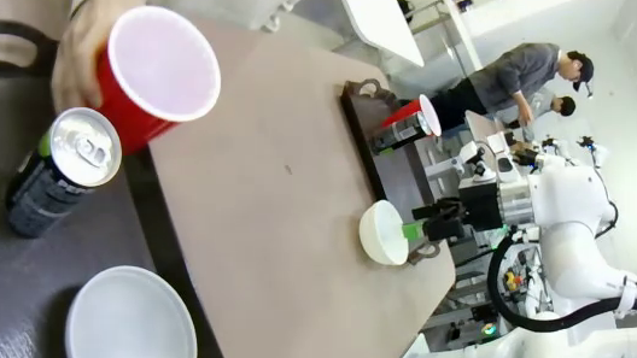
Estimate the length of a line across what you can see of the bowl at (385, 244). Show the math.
True size: about 10.6 cm
Edge pixels: (374, 204), (390, 264)
Apparent size = sqrt((390 - 374)^2 + (264 - 204)^2) = 62 px
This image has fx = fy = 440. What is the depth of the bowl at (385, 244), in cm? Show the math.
Depth = focal length * true size / apparent size = 440 * 10.6 / 62 = 75.2 cm
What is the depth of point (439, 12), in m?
3.69
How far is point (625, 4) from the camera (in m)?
3.33
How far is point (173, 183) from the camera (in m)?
0.44
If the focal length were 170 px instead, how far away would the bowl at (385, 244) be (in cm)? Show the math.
Depth = focal length * true size / apparent size = 170 * 10.6 / 62 = 29.1 cm
